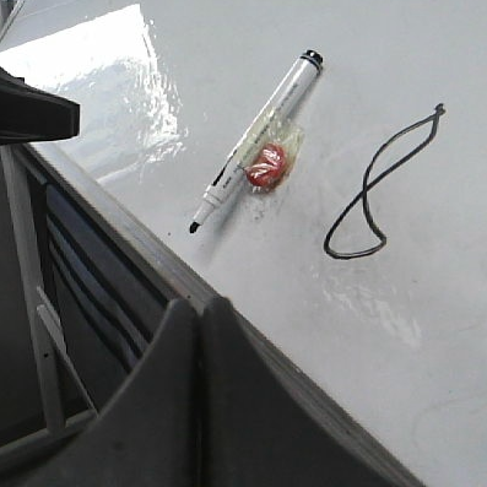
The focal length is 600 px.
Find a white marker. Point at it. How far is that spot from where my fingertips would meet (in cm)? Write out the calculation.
Where the fingertips would meet: pixel (202, 342), depth: about 11.7 cm
White marker: pixel (307, 66), depth: about 37.8 cm
Ahead = object depth - fingertip depth = 37.8 - 11.7 = 26.1 cm
Right of the fingertips: about 6.8 cm
Down from the fingertips: about -10.3 cm
Total distance = sqrt(ahead^2 + right^2 + down^2) = sqrt(26.1^2 + 6.8^2 + (-10.3)^2) = 28.9 cm
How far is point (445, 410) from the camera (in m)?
0.252
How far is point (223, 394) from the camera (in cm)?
7.8
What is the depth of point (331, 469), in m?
0.061
